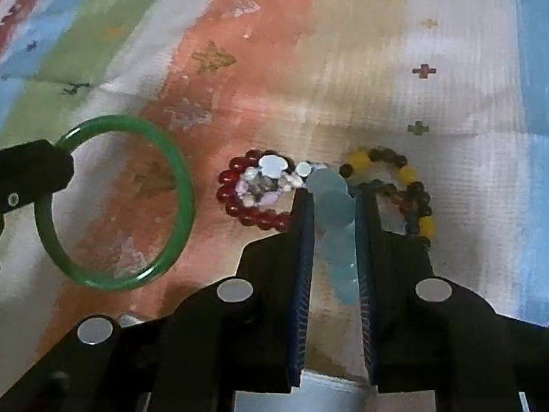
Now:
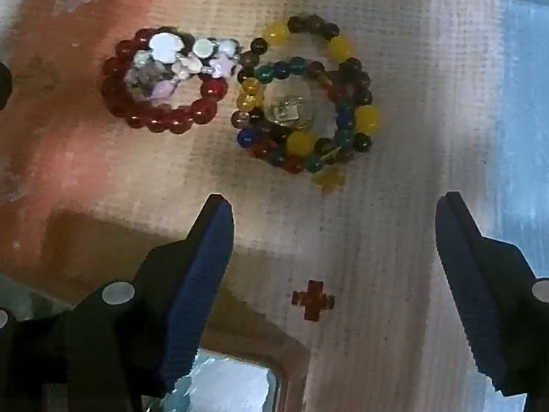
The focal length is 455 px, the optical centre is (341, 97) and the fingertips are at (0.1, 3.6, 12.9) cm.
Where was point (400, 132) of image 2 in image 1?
[451, 237]
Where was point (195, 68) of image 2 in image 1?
[297, 184]
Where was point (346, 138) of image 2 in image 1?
[413, 240]
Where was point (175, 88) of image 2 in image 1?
[279, 198]
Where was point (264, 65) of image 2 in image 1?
[350, 185]
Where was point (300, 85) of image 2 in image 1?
[377, 200]
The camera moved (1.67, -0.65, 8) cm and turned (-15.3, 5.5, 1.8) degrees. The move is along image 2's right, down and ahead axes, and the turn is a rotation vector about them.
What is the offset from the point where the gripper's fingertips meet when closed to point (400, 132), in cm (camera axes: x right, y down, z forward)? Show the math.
Match in image 1: (451, 237)
Lens distortion: too large to triangulate
Depth by eye: about 22.2 cm
Right of the camera = (x - centre x) * depth / focal length = (400 - 341) * 22.2 / 455 = 2.9 cm
Down from the camera = (y - centre y) * depth / focal length = (132 - 97) * 22.2 / 455 = 1.7 cm
From the fingertips = (right, down, depth) - fingertips = (2.9, 1.7, 22.2) - (0.1, 3.6, 12.9) = (2.8, -1.9, 9.3) cm
Between the fingers? no
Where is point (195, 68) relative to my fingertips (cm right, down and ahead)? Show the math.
Match in image 1: (297, 184)
Lens distortion: small
Corrected for the turn = (297, 184) rotated by (15.3, -5.5, -1.8) degrees = (254, 64)
Disparity in x = 254 - 195 = 59 px
Pixels from centre = 254 - 341 = -87 px
Depth = (focal length * move right - pixels from centre * move ahead) / disparity = (455 * 1.67 - (-87) * 8) / 59 = (759.85 - (-696)) / 59 = 1455.85 / 59 = 24.7 cm
Right of the camera: about -8.2 cm
Down from the camera: about -1.6 cm
From the fingertips = (right, down, depth) - fingertips = (-8.2, -1.6, 24.7) - (0.1, 3.6, 12.9) = (-8.3, -5.2, 11.8) cm
Between the fingers? no
